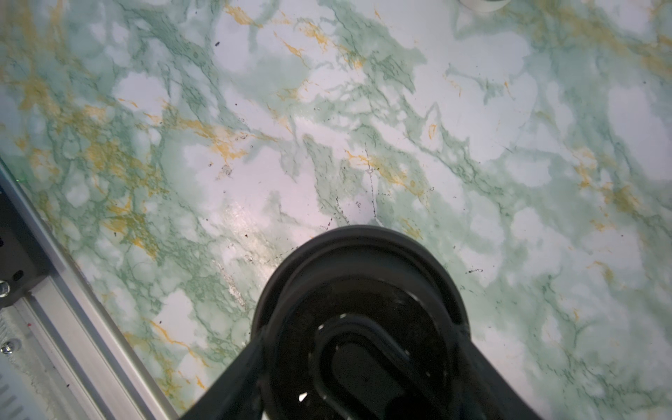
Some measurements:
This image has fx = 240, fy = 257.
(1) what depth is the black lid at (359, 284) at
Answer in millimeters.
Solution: Looks like 80 millimeters.
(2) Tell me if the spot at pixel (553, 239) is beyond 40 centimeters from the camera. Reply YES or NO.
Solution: NO.
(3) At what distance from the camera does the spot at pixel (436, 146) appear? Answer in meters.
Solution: Roughly 0.199 meters from the viewpoint.
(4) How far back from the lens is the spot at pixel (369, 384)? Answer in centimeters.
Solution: The spot at pixel (369, 384) sits about 7.8 centimeters away.
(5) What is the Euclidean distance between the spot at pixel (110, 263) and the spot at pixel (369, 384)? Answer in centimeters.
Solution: They're about 24.6 centimeters apart.
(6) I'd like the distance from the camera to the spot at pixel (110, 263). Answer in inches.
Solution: Looks like 7.9 inches.
